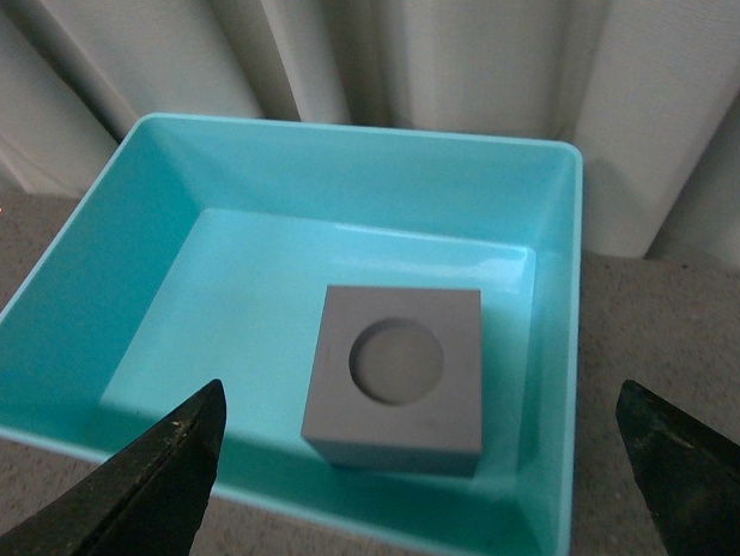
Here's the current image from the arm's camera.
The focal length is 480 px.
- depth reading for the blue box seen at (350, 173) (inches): 14.2
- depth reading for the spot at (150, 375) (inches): 14.1
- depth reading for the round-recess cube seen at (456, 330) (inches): 10.2
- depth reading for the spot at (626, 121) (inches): 10.9
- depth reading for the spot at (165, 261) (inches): 16.0
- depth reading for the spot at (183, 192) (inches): 16.4
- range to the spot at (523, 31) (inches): 10.6
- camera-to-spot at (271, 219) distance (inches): 16.8
